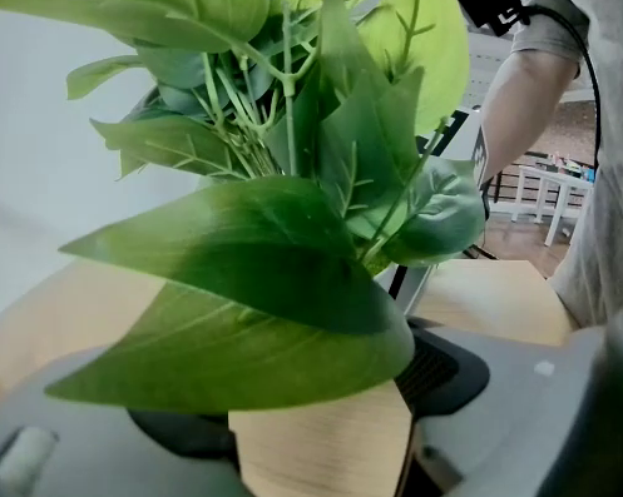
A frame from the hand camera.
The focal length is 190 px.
Tell me how far into the scene point (x=241, y=150) sits, measured from the camera. 0.087 m.
Tell me how far into the scene point (x=458, y=215) sits, measured from the camera. 0.080 m.
Tell me how far into the scene point (x=441, y=210) sits, measured from the camera. 0.085 m.
Tell me how far into the scene point (x=426, y=351) sits, measured from the camera. 0.072 m.
Tell me how far into the scene point (x=431, y=167) sits, measured from the camera. 0.090 m.
Tell me how far into the scene point (x=468, y=165) sits, measured from the camera. 0.090 m.
Give the depth of point (x=466, y=169) relative to the camera. 0.089 m.
